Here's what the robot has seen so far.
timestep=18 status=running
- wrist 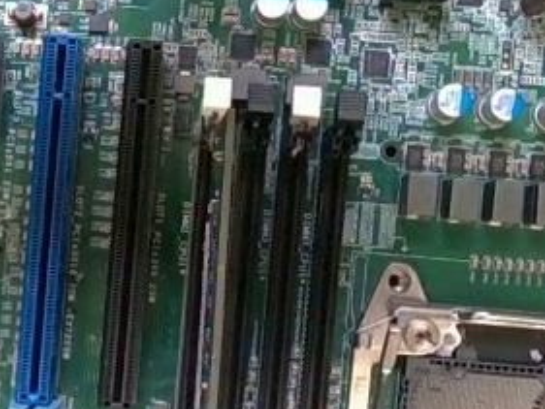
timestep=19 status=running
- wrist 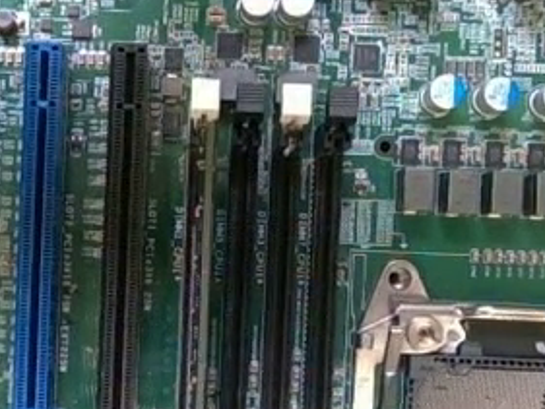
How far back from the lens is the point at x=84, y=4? 18.8 cm.
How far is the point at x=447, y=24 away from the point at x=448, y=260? 5.8 cm.
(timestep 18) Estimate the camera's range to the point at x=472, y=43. 20.4 cm.
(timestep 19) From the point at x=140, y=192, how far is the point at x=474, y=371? 9.2 cm.
